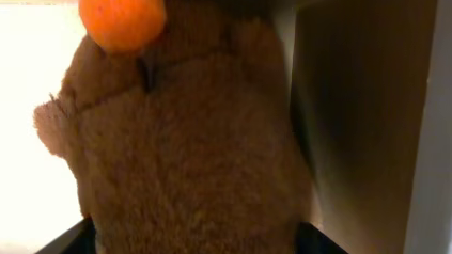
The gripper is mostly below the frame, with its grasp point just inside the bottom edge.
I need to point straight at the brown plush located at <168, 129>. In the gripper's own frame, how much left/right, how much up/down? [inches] left 0.3 in and up 1.3 in
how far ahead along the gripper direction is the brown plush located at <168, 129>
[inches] 0.3 in
